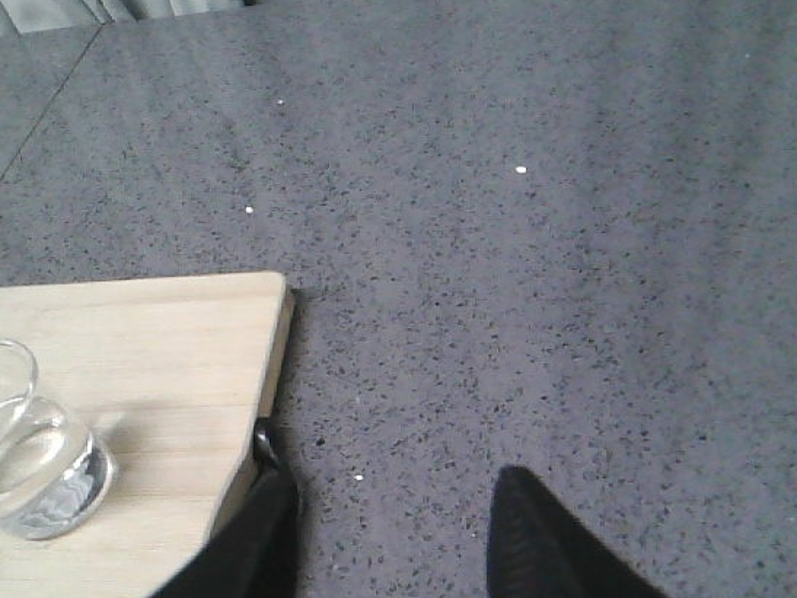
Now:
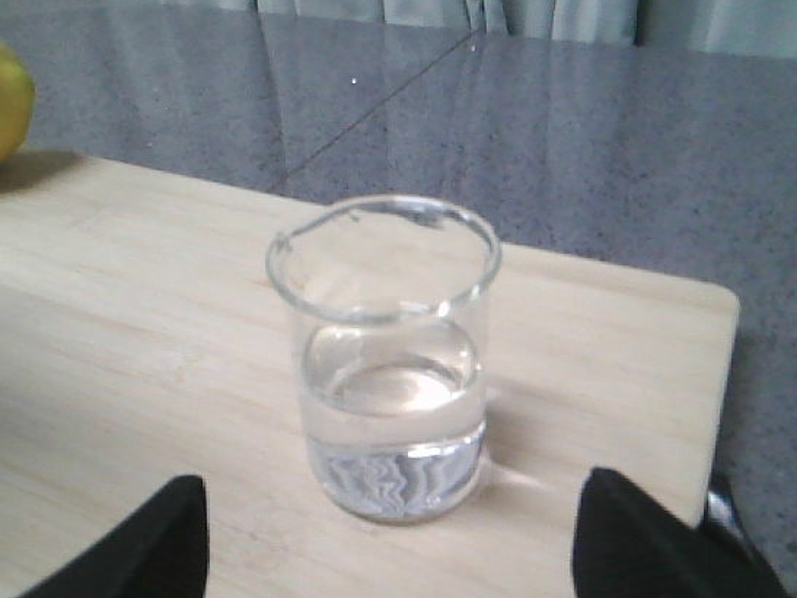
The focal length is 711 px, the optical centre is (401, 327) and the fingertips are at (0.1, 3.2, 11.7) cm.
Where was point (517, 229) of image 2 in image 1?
[151, 247]
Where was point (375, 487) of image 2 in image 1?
[37, 521]
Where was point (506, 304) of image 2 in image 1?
[124, 338]
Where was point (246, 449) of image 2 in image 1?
out of view
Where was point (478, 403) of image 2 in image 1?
[79, 437]
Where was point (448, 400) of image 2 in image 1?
[60, 445]
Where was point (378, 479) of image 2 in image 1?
[35, 516]
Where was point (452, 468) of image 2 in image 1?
[80, 486]
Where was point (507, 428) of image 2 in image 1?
[129, 439]
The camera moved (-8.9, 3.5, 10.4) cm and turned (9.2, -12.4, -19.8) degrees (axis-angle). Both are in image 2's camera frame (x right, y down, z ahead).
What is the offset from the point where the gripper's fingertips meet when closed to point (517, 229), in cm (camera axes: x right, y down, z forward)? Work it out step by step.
Same point in image 1: (151, 247)
Lens distortion: small
Without the rotation = (151, 247) rotated by (-9.2, 12.4, 19.8) degrees = (333, 311)
Parallax in x = 333 - 517 = -184 px
Pixels from centre = 333 - 401 = -68 px
Depth = (focal length * move right - pixels from centre * move ahead) / parallax = (711 * (-8.9) - (-68) * 10.4) / (-184) = (-6327.9 - (-707.2)) / (-184) = -5620.7 / (-184) = 30.5 cm
Right of the camera = (x - centre x) * depth / focal length = (517 - 401) * 30.5 / 711 = 5.0 cm
Down from the camera = (y - centre y) * depth / focal length = (229 - 327) * 30.5 / 711 = -4.2 cm
Offset = (right, down, depth) - fingertips = (5.0, -4.2, 30.5) - (0.1, 3.2, 11.7) = (4.9, -7.4, 18.8) cm
Between the fingers? no
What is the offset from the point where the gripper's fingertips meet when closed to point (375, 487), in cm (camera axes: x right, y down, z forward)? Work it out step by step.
Same point in image 1: (37, 521)
Lens distortion: small
Without the rotation = (37, 521) rotated by (-9.2, 12.4, 19.8) degrees = (142, 518)
Parallax in x = 142 - 375 = -233 px
Pixels from centre = 142 - 401 = -259 px
Depth = (focal length * move right - pixels from centre * move ahead) / parallax = (711 * (-8.9) - (-259) * 10.4) / (-233) = (-6327.9 - (-2693.6)) / (-233) = -3634.3 / (-233) = 15.6 cm
Right of the camera = (x - centre x) * depth / focal length = (375 - 401) * 15.6 / 711 = -0.6 cm
Down from the camera = (y - centre y) * depth / focal length = (487 - 327) * 15.6 / 711 = 3.5 cm
Offset = (right, down, depth) - fingertips = (-0.6, 3.5, 15.6) - (0.1, 3.2, 11.7) = (-0.7, 0.3, 3.9) cm
Between the fingers? no
